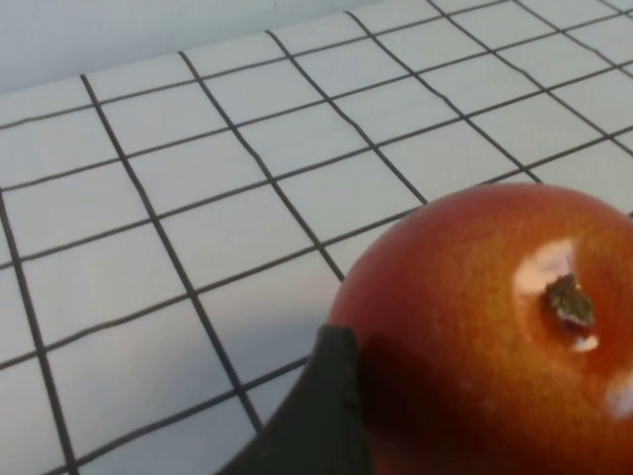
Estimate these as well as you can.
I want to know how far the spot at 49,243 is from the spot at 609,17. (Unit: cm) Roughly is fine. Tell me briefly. Close to 31 centimeters.
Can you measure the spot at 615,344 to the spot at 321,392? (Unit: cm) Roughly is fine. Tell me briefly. Around 4 centimeters.
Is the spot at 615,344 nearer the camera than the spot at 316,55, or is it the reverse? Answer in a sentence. The spot at 615,344 is closer.
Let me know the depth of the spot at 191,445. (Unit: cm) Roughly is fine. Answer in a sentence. The depth is 17 centimeters.
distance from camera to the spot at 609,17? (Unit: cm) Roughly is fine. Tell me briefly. Maybe 34 centimeters.
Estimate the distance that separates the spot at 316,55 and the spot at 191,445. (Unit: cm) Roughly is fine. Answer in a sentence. I get 21 centimeters.
